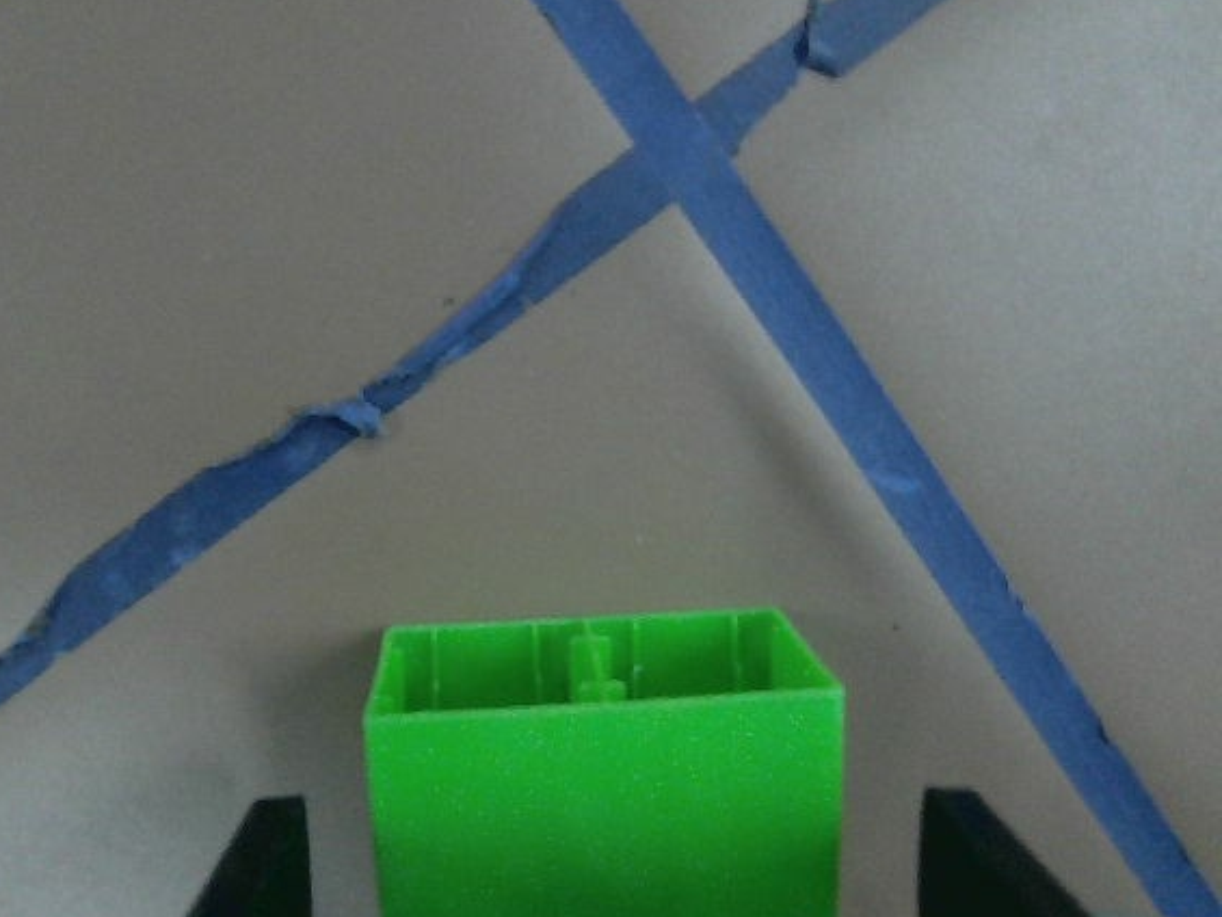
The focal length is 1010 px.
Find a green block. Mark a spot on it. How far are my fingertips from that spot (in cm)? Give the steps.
Where the fingertips would meet: at (608, 816), depth ≈ 16.0 cm
Green block: at (604, 783), depth ≈ 13.1 cm
Forward = object depth − fingertip depth = 13.1 − 16.0 = -2.9 cm
Right of the fingertips ≈ -0.3 cm
Down from the fingertips ≈ -1.5 cm
Distance = √(forward² + right² + down²) = √((-2.9)² + (-0.3)² + (-1.5)²) = 3.3 cm
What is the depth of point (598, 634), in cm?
15.4
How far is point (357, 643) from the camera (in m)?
0.158
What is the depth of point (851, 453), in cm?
15.6
